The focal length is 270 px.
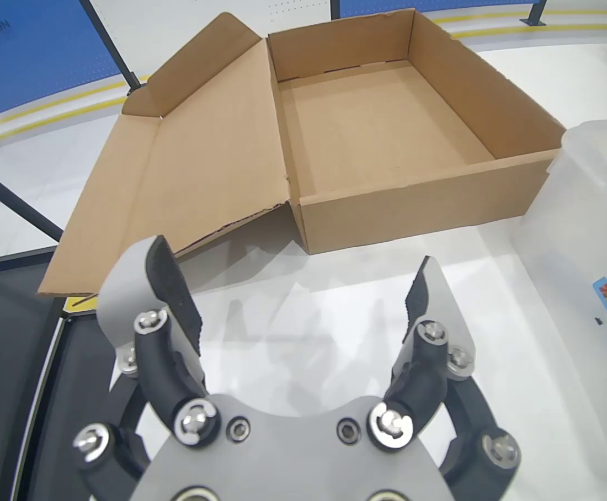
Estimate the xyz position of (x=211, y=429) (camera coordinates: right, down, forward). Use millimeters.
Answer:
(-21, 42, 58)

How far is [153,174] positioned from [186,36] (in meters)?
1.437

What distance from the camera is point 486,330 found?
0.194 metres

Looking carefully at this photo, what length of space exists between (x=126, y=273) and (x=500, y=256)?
25.7cm

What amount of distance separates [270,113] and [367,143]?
4.79 inches

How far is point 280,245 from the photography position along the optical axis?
0.247 m

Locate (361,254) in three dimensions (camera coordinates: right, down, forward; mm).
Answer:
(49, 3, 235)

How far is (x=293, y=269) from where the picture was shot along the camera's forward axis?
0.761ft

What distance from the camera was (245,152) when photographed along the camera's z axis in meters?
0.231

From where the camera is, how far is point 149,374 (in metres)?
0.069

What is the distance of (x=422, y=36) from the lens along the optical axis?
34.3cm

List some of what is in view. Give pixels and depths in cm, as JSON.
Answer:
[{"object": "empty cardboard box", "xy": [389, 119], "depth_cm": 32.4}]

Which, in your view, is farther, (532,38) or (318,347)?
(532,38)

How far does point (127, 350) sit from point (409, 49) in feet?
1.593

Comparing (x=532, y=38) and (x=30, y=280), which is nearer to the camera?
(x=30, y=280)

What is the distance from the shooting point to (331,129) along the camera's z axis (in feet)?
1.059

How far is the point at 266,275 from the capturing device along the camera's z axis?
9.13 inches

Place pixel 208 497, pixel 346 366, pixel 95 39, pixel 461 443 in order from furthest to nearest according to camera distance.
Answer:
pixel 95 39
pixel 346 366
pixel 461 443
pixel 208 497
